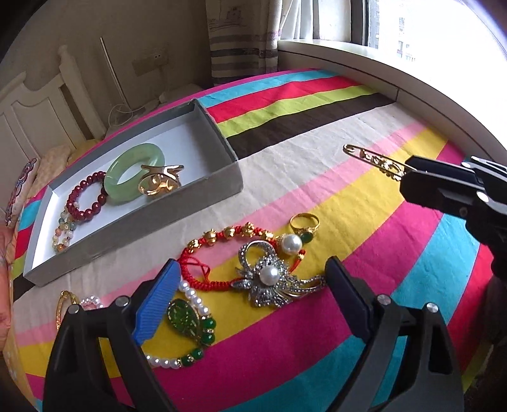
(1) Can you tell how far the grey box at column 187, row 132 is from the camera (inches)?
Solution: From the lens, the grey box at column 187, row 132 is about 9.1 inches away.
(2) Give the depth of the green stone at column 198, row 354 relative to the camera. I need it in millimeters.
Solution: The camera sees the green stone at column 198, row 354 at a depth of 89 millimeters.
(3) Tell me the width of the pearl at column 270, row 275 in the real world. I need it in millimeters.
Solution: The pearl at column 270, row 275 measures 11 millimeters across.
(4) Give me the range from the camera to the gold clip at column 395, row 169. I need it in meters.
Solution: The gold clip at column 395, row 169 has a depth from the camera of 0.093 meters.
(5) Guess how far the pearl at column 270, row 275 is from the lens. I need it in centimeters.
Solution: The range from the camera to the pearl at column 270, row 275 is 10.7 centimeters.
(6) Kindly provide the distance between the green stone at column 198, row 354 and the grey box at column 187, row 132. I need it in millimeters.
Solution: The green stone at column 198, row 354 and the grey box at column 187, row 132 sit about 240 millimeters from each other.
